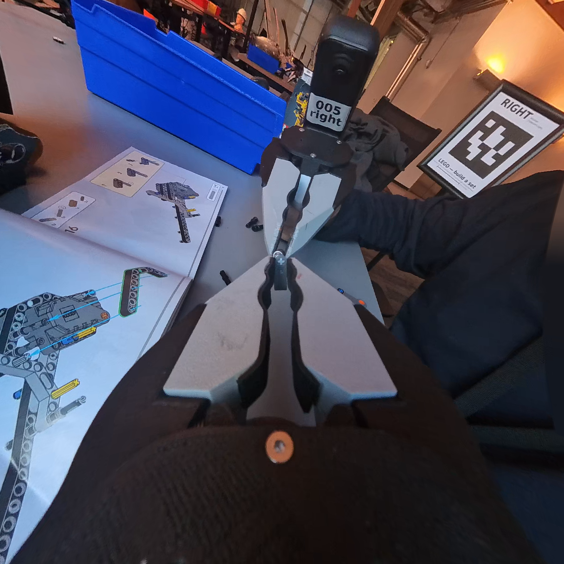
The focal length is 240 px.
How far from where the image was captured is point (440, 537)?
0.039 meters

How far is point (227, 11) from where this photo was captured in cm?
432.8

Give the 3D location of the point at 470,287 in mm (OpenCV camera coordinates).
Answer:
(220, 7, 277)

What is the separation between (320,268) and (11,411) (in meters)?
0.283

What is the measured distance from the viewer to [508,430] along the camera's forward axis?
0.659 feet

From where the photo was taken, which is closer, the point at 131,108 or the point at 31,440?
the point at 31,440

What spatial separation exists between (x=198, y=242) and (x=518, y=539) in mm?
249

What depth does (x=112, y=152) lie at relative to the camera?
28.0cm

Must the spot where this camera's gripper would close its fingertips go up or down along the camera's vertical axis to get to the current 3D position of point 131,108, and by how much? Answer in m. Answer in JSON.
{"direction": "up", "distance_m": 0.251}

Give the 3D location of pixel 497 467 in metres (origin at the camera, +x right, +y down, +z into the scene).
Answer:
(0.176, 0.152, 0.194)

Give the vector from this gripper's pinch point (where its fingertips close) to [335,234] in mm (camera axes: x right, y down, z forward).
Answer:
(85, -60, 220)

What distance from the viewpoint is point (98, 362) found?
12.1 cm

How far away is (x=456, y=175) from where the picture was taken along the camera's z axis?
2.704 ft

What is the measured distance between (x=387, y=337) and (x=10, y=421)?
0.161 m

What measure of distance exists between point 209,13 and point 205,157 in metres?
5.258

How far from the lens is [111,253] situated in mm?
162

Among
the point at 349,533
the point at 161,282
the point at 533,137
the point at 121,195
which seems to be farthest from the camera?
the point at 533,137

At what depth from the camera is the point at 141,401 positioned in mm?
62

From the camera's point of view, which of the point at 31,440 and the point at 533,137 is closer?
the point at 31,440

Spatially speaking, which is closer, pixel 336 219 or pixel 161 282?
pixel 161 282

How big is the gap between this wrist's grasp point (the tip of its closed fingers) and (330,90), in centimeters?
16.5

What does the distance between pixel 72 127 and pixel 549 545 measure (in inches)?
22.41

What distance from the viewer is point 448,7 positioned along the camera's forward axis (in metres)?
4.628

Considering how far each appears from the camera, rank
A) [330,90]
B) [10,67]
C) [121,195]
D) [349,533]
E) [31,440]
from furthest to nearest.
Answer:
[10,67] > [121,195] > [330,90] > [31,440] > [349,533]

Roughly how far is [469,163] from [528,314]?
81.9 cm

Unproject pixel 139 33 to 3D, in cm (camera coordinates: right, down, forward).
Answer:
(-17.9, -31.2, 29.8)

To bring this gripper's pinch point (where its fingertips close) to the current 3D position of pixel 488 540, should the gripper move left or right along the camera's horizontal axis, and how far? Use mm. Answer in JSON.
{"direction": "right", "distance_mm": 34}
